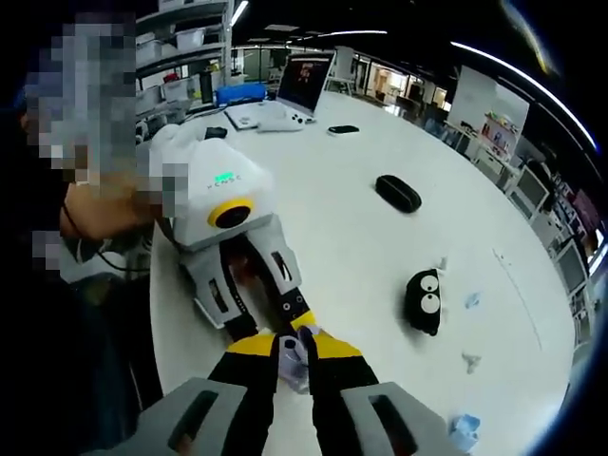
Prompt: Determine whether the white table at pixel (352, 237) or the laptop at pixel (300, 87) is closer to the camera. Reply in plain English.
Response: For the white table at pixel (352, 237) versus the laptop at pixel (300, 87), closer to the camera is the white table.

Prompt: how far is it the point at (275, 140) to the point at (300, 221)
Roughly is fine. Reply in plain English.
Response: A string stretched from the point at (275, 140) to the point at (300, 221) would measure 292mm.

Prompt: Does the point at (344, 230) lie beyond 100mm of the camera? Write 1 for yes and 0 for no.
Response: 1

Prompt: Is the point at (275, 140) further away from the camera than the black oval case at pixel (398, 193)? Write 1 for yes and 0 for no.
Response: 1

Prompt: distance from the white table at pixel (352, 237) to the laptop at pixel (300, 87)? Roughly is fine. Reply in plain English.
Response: Taking depth into account, the white table at pixel (352, 237) and the laptop at pixel (300, 87) are 622mm apart.

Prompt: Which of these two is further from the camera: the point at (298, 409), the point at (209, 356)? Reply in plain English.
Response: Checking the point at (298, 409) against the point at (209, 356), the farther from the camera turns out to be the point at (209, 356).

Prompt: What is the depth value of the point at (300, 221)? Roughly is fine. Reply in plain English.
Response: The estimated depth of the point at (300, 221) from the camera is 267mm.

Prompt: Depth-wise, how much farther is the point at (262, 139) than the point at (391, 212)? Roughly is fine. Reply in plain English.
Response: Measured from the camera, the point at (262, 139) sits behind the point at (391, 212) by 151mm.

